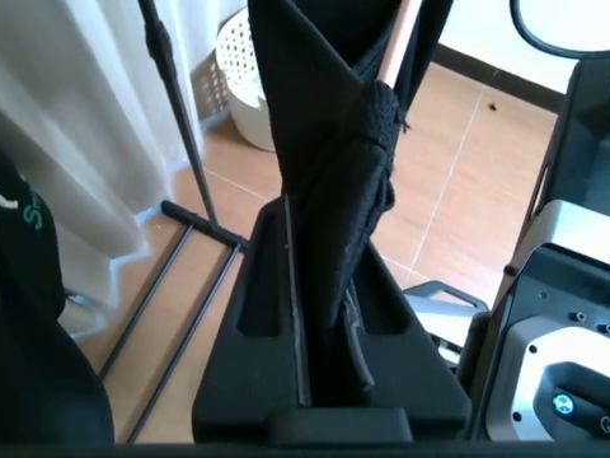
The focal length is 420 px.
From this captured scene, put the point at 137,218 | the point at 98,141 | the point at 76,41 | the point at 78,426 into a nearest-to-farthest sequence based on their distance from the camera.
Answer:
the point at 78,426, the point at 76,41, the point at 98,141, the point at 137,218

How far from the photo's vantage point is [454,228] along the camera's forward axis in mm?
1391

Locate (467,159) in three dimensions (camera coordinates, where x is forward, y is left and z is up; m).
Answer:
(1.484, -0.561, 0.242)

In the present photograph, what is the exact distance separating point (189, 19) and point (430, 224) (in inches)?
36.83

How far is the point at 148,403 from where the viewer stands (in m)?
1.102

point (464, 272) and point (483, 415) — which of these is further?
point (464, 272)

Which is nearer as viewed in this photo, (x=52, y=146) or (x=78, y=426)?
(x=78, y=426)

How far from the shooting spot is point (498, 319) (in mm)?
416

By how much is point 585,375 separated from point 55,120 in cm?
78.8

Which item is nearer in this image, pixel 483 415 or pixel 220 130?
pixel 483 415

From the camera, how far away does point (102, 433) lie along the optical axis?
47.0cm

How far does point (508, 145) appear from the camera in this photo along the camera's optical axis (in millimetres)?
1516

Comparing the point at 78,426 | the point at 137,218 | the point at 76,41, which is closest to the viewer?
the point at 78,426

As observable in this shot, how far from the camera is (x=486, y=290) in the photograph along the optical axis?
4.333ft

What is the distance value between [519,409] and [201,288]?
993 millimetres

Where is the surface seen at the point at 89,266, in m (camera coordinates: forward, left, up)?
(1.063, 0.575, -0.100)

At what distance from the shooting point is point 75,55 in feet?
2.100

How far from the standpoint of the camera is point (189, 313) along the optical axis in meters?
1.197

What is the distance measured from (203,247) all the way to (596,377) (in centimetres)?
105.9

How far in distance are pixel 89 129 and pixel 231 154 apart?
0.654m

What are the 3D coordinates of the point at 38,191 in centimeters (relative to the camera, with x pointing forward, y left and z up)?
(71.2, 48.2, 6.8)

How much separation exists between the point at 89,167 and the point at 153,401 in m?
0.664

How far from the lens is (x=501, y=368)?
38.3 cm
